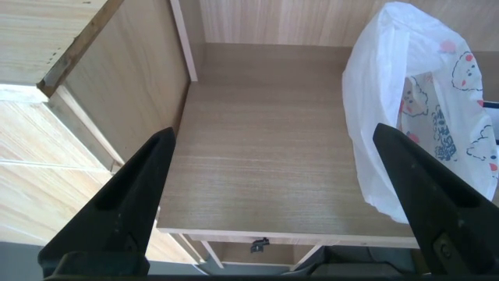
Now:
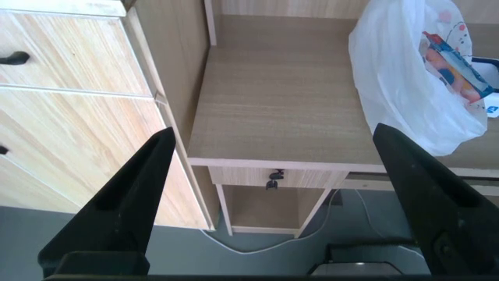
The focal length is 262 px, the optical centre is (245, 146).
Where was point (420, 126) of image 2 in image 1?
hidden
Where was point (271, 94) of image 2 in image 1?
[257, 142]
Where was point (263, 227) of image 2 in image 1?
[256, 263]
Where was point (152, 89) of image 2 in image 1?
[105, 162]
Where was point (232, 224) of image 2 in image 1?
[222, 261]
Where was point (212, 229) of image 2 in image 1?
[202, 261]
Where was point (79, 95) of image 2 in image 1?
[22, 166]
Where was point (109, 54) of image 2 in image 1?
[43, 133]
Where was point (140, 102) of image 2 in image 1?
[95, 173]
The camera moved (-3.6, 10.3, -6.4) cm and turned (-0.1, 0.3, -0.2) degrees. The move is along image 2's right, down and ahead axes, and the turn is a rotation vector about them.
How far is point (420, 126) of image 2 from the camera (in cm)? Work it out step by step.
Same point in image 1: hidden, so can't triangulate
Estimated depth ~ 40.7 cm
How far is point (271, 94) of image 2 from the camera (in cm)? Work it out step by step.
Same point in image 1: (257, 142)
Lens distortion: small
With the camera's turn undone = (257, 142) rotated by (0.1, -0.3, 0.2) degrees = (256, 142)
Disparity in y = 142 - 94 = 48 px
Pixels from centre = 142 - 146 = -4 px
Depth = (focal length * move down - pixels from centre * move ahead) / disparity = (262 * 10.3 - (-4) * (-6.4)) / 48 = (2698.6 - 25.6) / 48 = 2673 / 48 = 55.7 cm
